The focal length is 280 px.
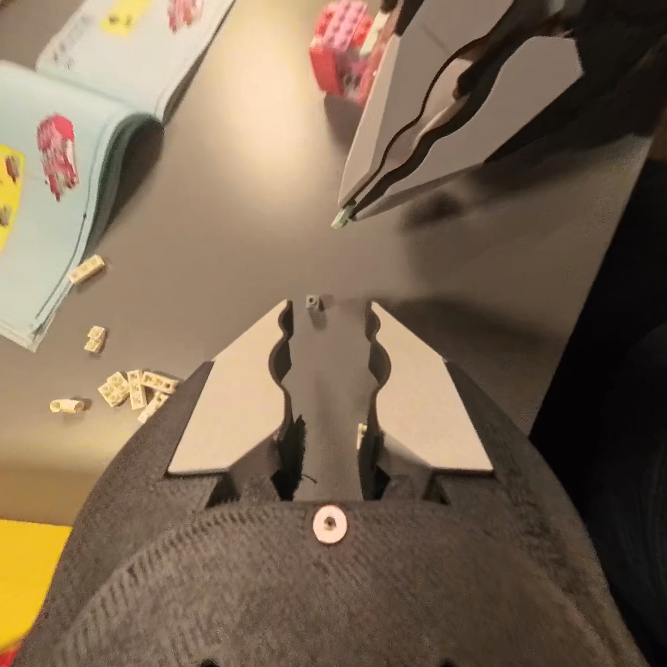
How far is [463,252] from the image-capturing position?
17.6 cm

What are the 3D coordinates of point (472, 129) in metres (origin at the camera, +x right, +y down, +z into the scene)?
(0.058, -0.085, 0.117)

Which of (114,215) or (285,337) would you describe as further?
(114,215)

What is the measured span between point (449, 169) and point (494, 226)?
7.1 cm

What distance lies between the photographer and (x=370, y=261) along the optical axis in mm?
181

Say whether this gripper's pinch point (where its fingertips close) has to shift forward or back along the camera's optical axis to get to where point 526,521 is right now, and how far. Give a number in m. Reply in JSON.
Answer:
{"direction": "back", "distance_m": 0.098}

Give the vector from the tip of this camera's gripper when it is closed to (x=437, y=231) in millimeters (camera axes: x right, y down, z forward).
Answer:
(66, -50, 27)

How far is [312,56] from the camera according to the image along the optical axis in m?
0.171

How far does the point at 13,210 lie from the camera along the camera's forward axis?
208mm

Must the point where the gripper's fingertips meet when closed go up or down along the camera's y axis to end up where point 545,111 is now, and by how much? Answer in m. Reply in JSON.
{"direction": "up", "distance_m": 0.075}

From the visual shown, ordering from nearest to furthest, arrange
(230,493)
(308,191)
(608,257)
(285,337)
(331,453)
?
1. (230,493)
2. (285,337)
3. (331,453)
4. (308,191)
5. (608,257)

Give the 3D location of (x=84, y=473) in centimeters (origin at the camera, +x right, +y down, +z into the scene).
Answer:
(-15.8, 8.9, 17.8)

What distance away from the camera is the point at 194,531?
0.049 m

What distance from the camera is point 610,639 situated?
41 millimetres

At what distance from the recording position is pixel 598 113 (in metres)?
0.179

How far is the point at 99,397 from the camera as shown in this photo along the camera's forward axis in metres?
0.185

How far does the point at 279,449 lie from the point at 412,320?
12.6 centimetres

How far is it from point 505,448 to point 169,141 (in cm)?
27.6

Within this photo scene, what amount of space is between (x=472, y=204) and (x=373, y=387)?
13.3cm

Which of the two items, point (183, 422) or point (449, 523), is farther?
point (183, 422)

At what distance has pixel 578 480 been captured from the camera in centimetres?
22.4

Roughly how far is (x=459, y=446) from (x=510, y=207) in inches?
6.81

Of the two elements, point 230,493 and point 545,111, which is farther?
point 545,111

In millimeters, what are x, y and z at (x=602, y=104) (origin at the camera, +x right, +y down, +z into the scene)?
(173, -147, 180)

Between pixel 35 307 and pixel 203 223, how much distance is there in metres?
0.132

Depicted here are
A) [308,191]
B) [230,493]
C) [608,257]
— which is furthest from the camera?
[608,257]

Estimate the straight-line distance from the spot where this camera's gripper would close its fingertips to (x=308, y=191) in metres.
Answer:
0.094
